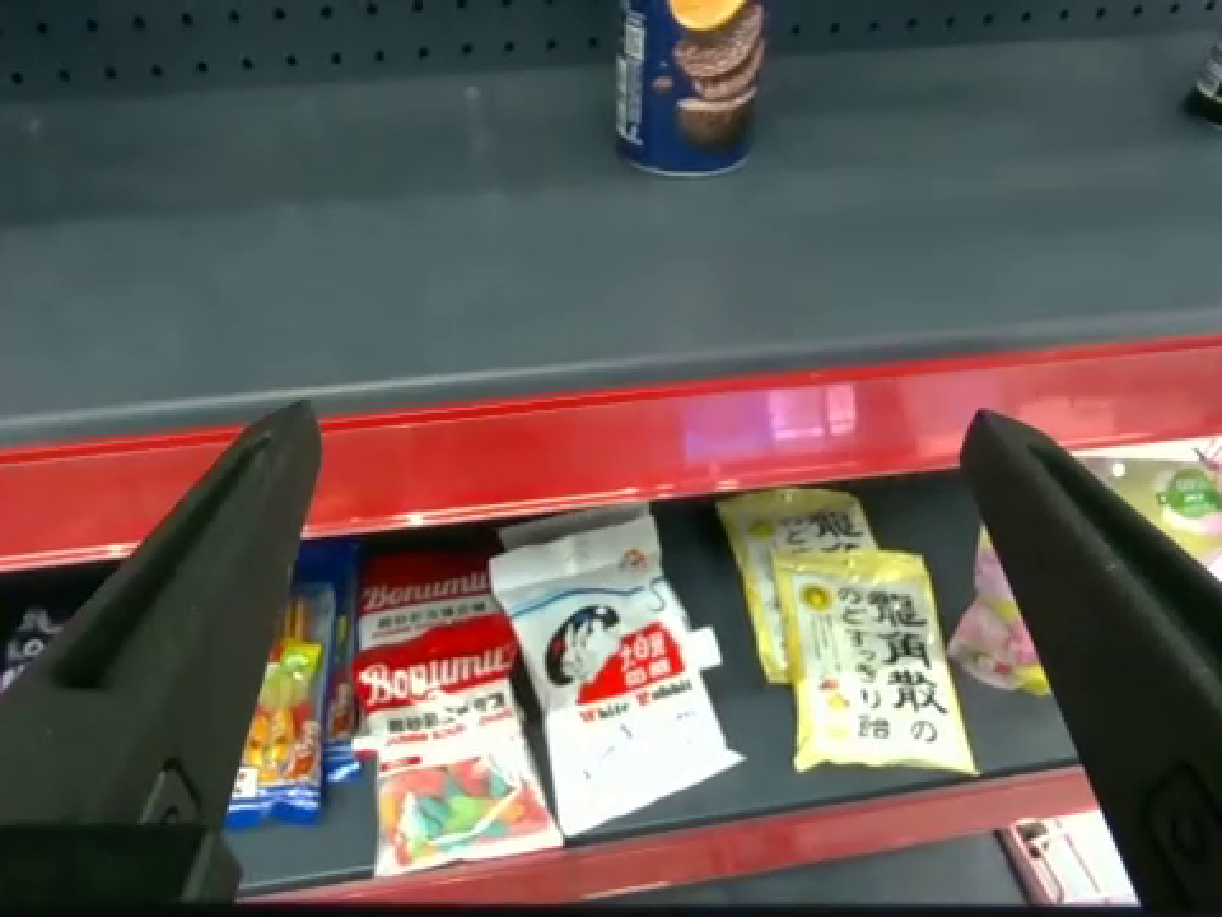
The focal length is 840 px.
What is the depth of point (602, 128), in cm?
43.2
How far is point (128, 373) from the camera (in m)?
0.290
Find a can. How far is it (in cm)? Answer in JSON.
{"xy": [691, 62], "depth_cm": 35.5}
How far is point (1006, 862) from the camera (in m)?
0.953
